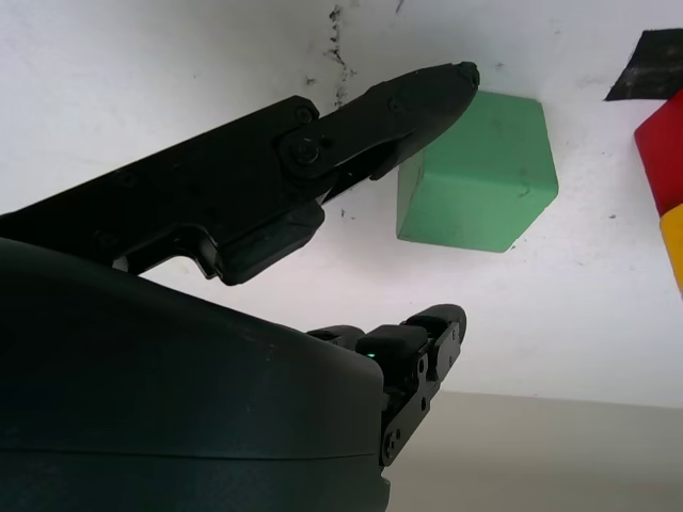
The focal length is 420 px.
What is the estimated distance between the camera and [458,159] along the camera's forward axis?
0.148 metres

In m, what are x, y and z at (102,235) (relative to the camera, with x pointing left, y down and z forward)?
(0.043, -0.004, 0.072)

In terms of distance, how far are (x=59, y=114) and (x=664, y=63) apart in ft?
0.857

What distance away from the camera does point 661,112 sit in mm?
165

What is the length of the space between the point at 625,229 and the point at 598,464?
2.590ft

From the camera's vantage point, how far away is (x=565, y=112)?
173 mm

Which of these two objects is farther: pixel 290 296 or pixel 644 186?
pixel 290 296

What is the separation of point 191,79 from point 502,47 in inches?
4.90

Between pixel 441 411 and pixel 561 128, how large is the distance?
30.32 inches

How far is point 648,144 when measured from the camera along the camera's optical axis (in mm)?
169

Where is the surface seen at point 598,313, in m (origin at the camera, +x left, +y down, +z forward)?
(-0.210, 0.047, 0.353)

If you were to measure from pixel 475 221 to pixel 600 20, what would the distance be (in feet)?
0.255

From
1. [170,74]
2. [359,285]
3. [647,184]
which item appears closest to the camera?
[170,74]

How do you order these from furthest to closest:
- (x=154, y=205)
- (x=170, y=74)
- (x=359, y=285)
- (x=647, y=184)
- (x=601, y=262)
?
(x=359, y=285) > (x=601, y=262) > (x=647, y=184) > (x=170, y=74) > (x=154, y=205)

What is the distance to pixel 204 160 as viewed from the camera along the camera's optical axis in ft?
0.265

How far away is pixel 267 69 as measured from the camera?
168mm

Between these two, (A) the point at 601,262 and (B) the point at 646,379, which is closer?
(A) the point at 601,262

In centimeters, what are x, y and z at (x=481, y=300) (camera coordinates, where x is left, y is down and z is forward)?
(-11.0, 3.6, 35.3)

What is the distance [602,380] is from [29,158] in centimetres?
64.5

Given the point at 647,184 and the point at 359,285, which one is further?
the point at 359,285

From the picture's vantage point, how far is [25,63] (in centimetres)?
17.9

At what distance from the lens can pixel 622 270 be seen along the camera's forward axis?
0.939 feet

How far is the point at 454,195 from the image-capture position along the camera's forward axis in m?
0.153
